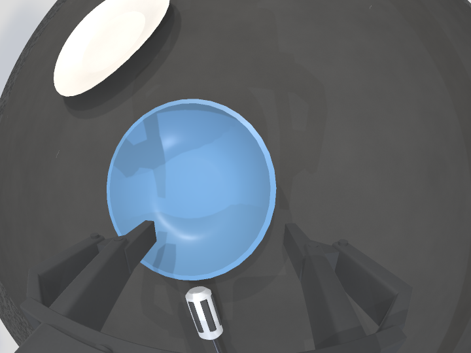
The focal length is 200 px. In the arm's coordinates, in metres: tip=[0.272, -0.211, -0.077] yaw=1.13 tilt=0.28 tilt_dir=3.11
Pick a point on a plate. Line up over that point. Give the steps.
Plate: pixel (105, 42)
Where the gripper would land: (222, 230)
Error right in the image ≈ -0.145 m
Error up in the image ≈ 0.193 m
Image right, in the arm's axes = (cos(yaw), sin(yaw)) = (cos(1.13), sin(1.13)) = (0.427, 0.904)
Image up, in the arm's axes = (-sin(yaw), cos(yaw)) = (-0.904, 0.427)
Move = error right × image right + error up × image up = -0.145 × (0.427, 0.904) + 0.193 × (-0.904, 0.427) = (-0.236, -0.049) m
Goal = tip + move = (0.272, -0.211) + (-0.236, -0.049) = (0.036, -0.260) m
Distance to move = √((-0.236)² + (-0.049)²) = 0.241 m
Lined up before moving (within 0.02 m)? 0.241 ≥ 0.02, so no
